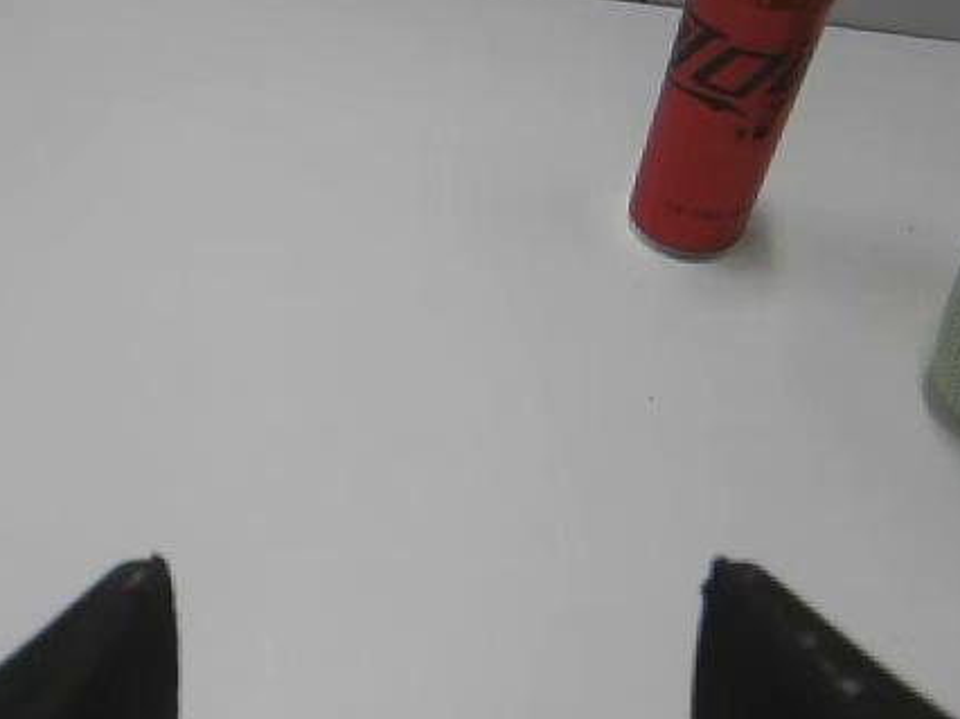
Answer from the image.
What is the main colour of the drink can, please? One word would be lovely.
Red
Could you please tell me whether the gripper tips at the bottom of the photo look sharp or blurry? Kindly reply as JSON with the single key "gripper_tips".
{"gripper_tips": "blurry"}
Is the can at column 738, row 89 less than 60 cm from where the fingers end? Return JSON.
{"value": true}
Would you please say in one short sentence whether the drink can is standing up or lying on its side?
The can is standing upright.
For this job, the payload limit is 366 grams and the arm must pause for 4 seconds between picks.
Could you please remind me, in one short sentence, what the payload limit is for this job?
The payload limit is 366 grams.
